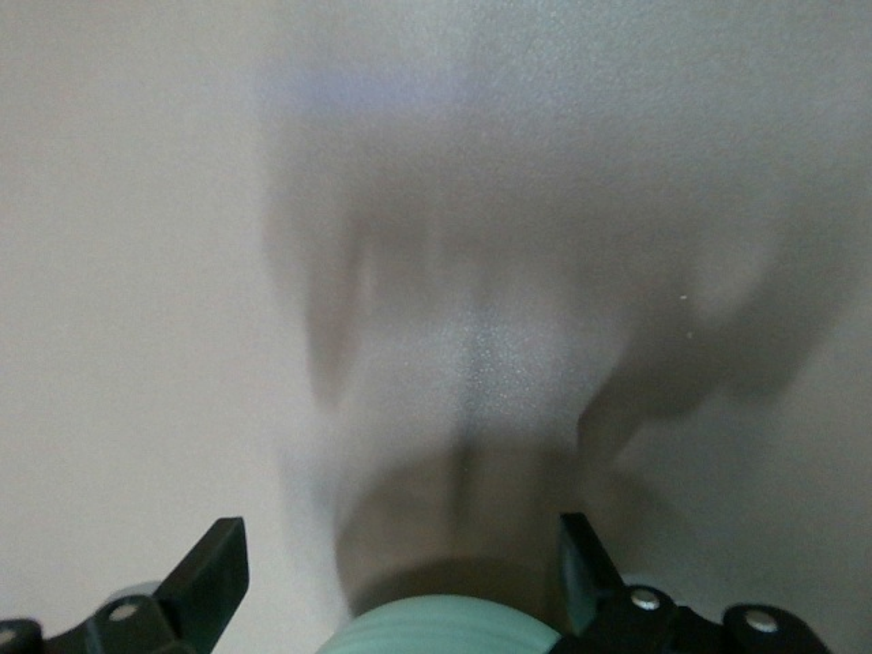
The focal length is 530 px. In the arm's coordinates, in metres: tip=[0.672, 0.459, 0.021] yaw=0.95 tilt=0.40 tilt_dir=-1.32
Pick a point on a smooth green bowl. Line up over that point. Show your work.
Smooth green bowl: pixel (433, 623)
Going straight down, the gripper lands at: (422, 480)
Offset right in the picture ~ 0.012 m
Offset up in the picture ~ -0.027 m
Picture right, in the arm's axes = (cos(yaw), sin(yaw)) = (cos(0.95), sin(0.95)) = (0.582, 0.813)
Picture up, in the arm's axes = (-sin(yaw), cos(yaw)) = (-0.813, 0.582)
Move = offset right * picture right + offset up * picture up = 0.012 * (0.582, 0.813) + (-0.027) * (-0.813, 0.582) = (0.029, -0.006) m
Target = tip + move = (0.672, 0.459) + (0.029, -0.006) = (0.701, 0.453) m
Length of the move = sqrt(0.029**2 + (-0.006)**2) = 0.030 m
Lined up before the move (within 0.02 m)? 0.030 >= 0.02, so no
